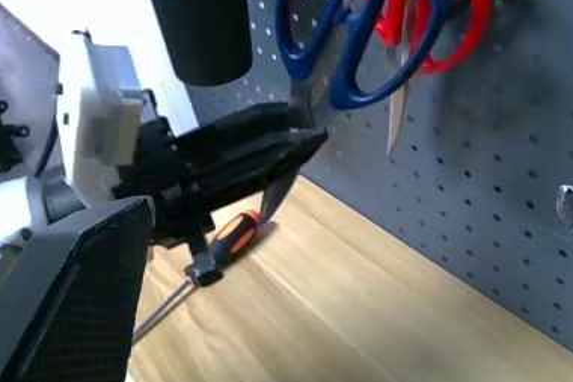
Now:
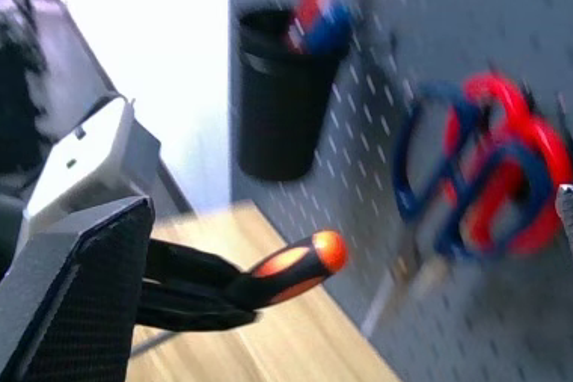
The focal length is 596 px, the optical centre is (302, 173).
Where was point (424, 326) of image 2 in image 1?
[404, 181]
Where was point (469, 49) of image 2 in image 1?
out of view
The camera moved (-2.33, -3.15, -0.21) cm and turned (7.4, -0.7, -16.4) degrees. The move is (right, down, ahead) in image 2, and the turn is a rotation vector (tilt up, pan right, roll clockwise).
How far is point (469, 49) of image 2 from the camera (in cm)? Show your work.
Same point in image 1: out of view, so can't triangulate
Depth ≈ 34.8 cm
